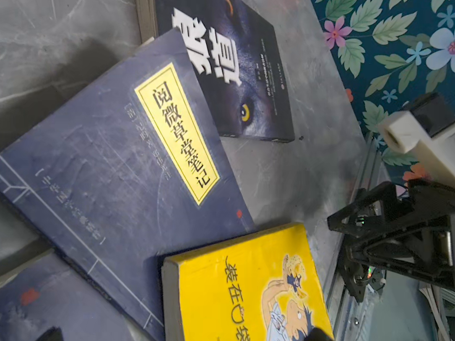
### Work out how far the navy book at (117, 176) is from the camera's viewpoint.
About 16.5cm from the camera.

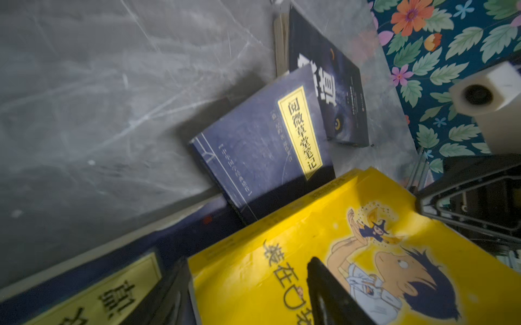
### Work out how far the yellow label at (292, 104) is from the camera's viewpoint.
About 17.5cm from the camera.

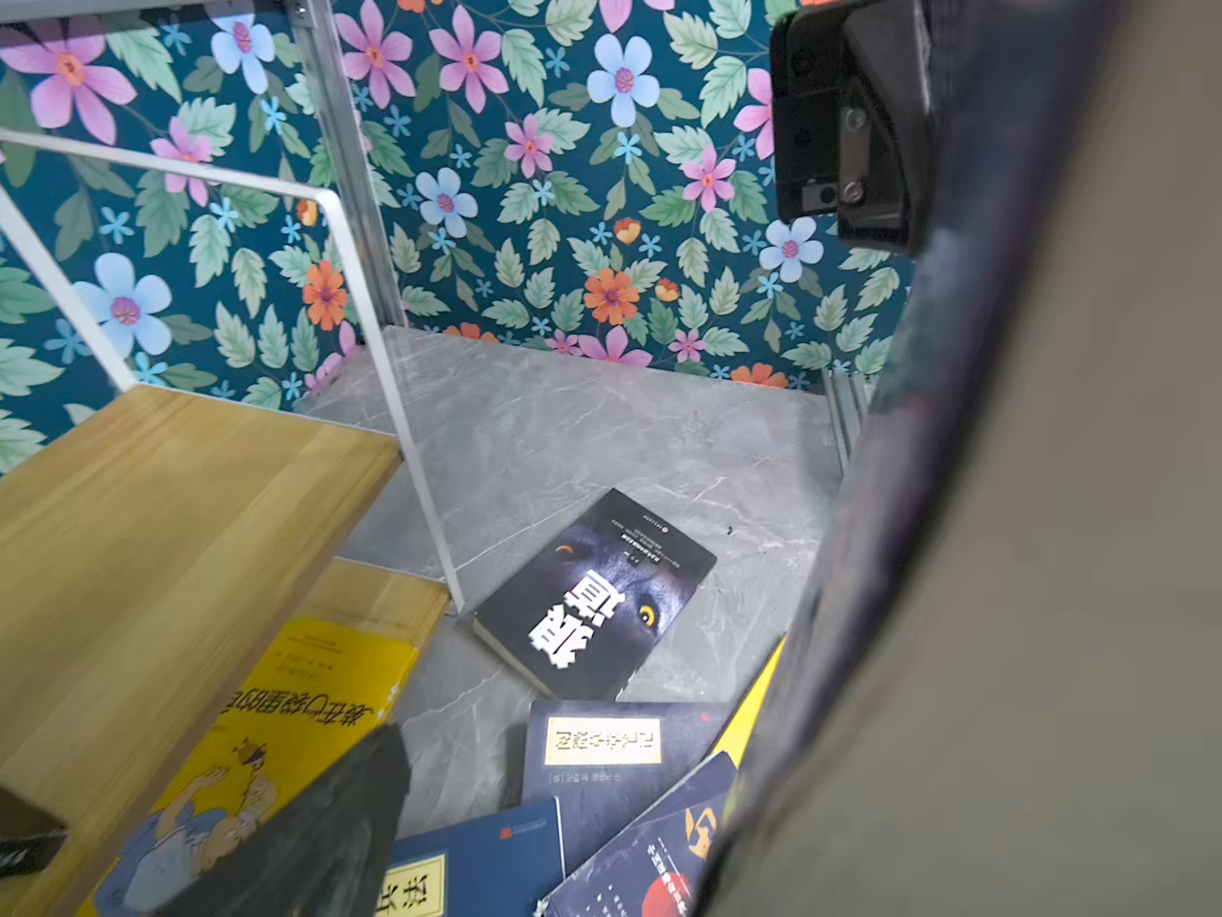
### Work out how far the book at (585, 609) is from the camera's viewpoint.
About 49.5cm from the camera.

